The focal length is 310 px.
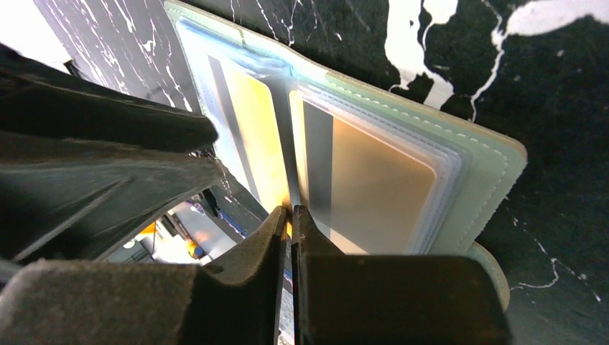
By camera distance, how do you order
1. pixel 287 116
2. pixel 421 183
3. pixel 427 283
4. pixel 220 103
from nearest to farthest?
1. pixel 427 283
2. pixel 421 183
3. pixel 287 116
4. pixel 220 103

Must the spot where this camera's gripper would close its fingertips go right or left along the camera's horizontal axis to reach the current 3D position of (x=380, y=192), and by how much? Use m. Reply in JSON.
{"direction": "right", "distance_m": 0.035}

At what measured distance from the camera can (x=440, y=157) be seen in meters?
0.087

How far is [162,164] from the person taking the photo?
12.1cm

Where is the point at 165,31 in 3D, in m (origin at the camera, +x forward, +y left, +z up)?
(0.174, 0.079, 0.081)

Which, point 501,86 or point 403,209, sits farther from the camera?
point 403,209

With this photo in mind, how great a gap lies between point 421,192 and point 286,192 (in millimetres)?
71

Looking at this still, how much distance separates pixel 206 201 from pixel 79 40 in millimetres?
241

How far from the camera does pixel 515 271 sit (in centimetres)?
9.4

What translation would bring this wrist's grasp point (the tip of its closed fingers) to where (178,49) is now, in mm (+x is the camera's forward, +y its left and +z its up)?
(26, 64, 89)

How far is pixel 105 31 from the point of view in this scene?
261 millimetres

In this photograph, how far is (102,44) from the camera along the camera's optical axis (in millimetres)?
295

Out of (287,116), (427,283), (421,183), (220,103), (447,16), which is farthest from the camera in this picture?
(220,103)

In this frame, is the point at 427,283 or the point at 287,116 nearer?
the point at 427,283

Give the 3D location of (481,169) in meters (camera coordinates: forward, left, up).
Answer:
(0.081, -0.046, 0.002)

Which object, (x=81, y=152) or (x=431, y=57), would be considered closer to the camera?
(x=431, y=57)

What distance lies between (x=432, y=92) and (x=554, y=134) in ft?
0.091

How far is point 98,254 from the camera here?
130 mm

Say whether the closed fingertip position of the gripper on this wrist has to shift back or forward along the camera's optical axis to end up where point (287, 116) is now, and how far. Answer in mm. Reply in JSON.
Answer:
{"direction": "back", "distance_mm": 25}

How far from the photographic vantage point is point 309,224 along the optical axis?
0.113 meters

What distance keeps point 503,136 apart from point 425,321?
60 mm

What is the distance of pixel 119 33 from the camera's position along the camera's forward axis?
236 mm

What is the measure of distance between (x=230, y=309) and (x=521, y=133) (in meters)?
0.071

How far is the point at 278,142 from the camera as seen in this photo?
135mm

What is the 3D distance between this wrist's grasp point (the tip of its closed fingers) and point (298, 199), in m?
0.008

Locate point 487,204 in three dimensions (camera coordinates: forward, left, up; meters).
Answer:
(0.085, -0.050, -0.008)
